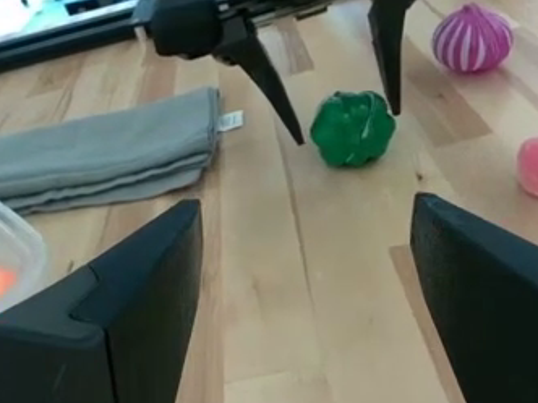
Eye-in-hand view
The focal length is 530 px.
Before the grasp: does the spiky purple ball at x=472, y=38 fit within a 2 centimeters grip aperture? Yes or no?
No
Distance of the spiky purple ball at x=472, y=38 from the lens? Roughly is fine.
Estimated at 38 centimeters.
